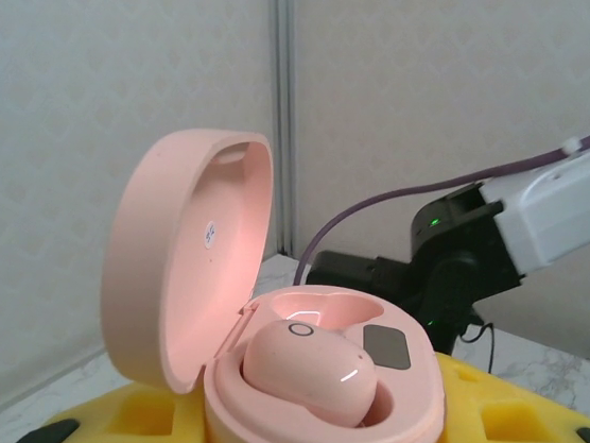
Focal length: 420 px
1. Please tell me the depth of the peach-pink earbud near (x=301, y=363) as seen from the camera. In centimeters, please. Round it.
6
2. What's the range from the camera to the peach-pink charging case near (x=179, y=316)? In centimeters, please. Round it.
7
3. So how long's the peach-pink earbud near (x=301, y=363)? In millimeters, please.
20
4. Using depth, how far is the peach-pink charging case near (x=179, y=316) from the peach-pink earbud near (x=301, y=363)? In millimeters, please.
24
